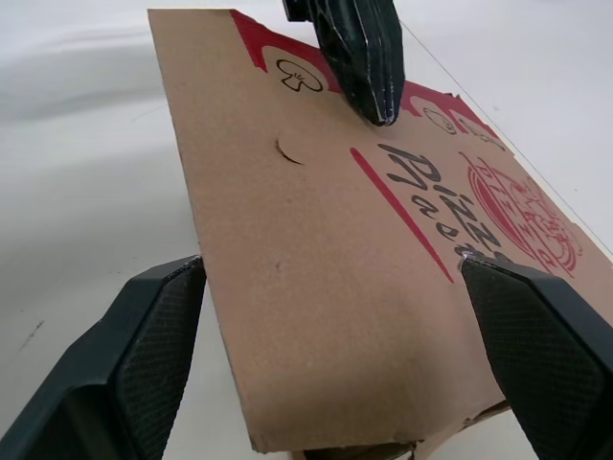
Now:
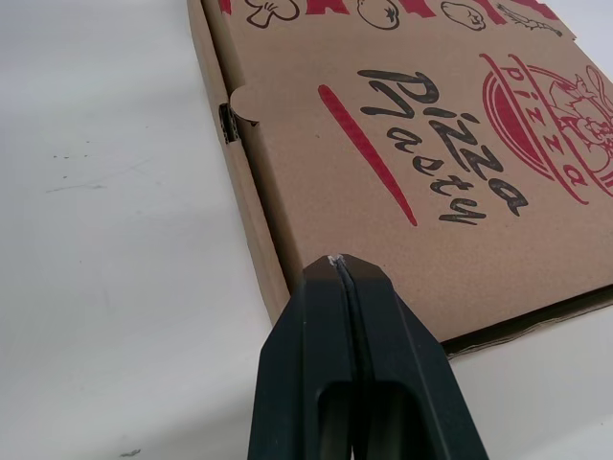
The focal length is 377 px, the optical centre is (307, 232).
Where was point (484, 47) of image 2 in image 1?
[459, 147]
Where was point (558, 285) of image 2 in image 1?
hidden
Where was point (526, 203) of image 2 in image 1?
hidden
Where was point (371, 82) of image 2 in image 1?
[389, 155]
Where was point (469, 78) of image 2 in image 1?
[457, 168]
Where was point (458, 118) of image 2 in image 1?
[458, 197]
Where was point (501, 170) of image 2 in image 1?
[499, 245]
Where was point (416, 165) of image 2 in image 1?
[439, 230]
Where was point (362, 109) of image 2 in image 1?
[388, 175]
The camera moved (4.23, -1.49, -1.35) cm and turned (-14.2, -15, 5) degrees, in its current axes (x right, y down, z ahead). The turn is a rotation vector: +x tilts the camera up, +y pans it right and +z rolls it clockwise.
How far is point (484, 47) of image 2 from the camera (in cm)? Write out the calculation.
In image 1: (459, 147)
Lens distortion: small
With the camera's turn undone = (459, 147) rotated by (14.2, 15, -5) degrees = (602, -7)
Disparity in x = 602 - 484 = 118 px
Pixels from centre = 602 - 307 = 295 px
Depth = (focal length × move right - pixels from centre × move ahead) / disparity = (377 × 4.23 - 295 × (-1.35)) / 118 = (1594.71 - (-398.25)) / 118 = 1992.96 / 118 = 16.9 cm
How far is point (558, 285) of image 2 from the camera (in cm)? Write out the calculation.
In image 1: hidden, so can't triangulate
Depth by eye ≈ 11.8 cm
